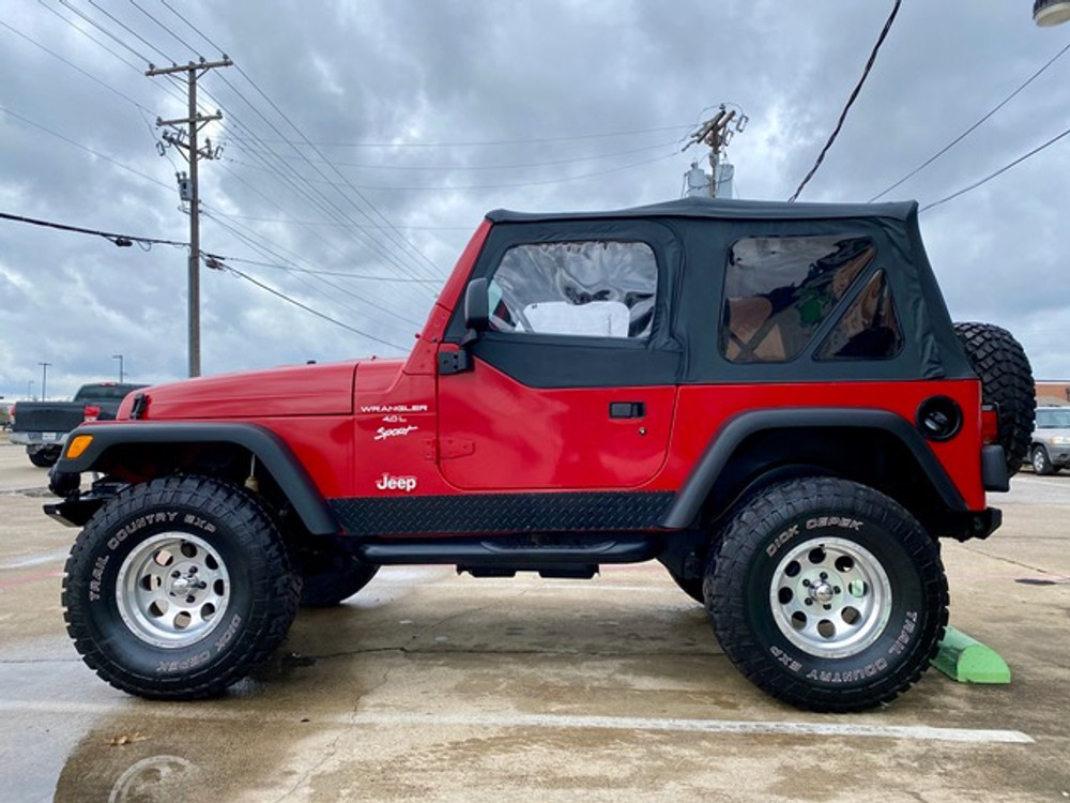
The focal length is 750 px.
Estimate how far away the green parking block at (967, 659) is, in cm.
369.7
